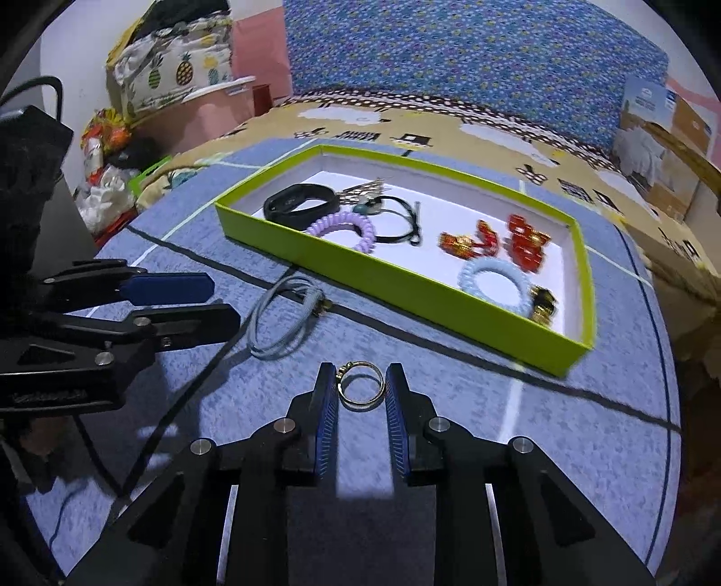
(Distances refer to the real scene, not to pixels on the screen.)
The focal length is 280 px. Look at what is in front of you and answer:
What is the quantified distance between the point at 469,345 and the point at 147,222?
1.142 feet

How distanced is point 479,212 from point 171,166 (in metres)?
0.76

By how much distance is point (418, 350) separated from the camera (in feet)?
0.47

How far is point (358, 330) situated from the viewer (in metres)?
0.15

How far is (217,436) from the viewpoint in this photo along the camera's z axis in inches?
4.40

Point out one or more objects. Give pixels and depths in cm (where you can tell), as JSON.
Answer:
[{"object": "small gold ring", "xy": [361, 391]}, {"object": "green box", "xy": [406, 289], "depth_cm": 14.6}, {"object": "grey hair tie", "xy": [282, 322]}]

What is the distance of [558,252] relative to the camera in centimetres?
20.2

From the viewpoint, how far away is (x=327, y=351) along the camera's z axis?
144mm

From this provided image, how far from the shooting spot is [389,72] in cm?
96.7

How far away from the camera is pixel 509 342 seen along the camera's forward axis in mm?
131

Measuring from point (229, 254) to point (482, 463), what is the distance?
211 mm

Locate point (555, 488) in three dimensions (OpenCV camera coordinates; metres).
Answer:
(0.051, 0.048, 0.046)

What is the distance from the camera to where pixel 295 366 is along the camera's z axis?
0.457 ft

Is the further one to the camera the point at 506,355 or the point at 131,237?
the point at 131,237

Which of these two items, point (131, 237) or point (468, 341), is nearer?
point (468, 341)

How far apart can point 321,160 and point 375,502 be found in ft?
1.04

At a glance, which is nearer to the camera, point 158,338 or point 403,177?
point 158,338

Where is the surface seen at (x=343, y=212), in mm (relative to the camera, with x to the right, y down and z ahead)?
(-12, -71, 211)
